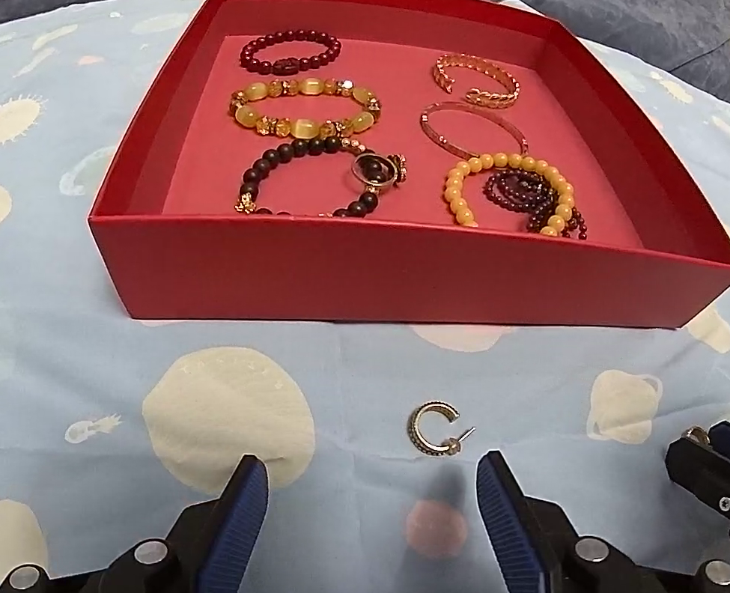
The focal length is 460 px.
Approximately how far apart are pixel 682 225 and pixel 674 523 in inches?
5.42

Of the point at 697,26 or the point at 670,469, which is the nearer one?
the point at 670,469

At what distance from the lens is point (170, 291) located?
0.443 feet

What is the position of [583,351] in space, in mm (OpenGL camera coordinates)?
(87, -20, -168)

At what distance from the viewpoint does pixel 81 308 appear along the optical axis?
14.5 cm

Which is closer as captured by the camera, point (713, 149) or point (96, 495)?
point (96, 495)

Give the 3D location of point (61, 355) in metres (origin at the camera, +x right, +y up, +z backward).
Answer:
(-0.106, -0.018, -0.134)

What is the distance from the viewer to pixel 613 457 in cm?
14.4

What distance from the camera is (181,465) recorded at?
0.401 ft

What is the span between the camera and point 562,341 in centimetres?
16.9

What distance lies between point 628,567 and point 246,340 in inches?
5.00

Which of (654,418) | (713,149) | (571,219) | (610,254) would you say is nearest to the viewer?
(610,254)

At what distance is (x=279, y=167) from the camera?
0.662 feet

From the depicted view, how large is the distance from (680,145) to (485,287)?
1.031 ft

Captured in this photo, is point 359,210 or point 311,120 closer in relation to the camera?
point 359,210

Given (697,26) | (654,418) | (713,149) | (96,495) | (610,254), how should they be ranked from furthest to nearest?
(697,26) → (713,149) → (654,418) → (610,254) → (96,495)

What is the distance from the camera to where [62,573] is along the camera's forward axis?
95 millimetres

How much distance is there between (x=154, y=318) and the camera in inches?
5.74

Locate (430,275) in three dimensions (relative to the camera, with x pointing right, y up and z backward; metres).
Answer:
(0.020, 0.007, -0.140)

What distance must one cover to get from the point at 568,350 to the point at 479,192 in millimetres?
88

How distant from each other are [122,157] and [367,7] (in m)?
0.227

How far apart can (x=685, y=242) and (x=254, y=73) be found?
253mm

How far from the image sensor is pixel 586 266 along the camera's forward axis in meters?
0.140
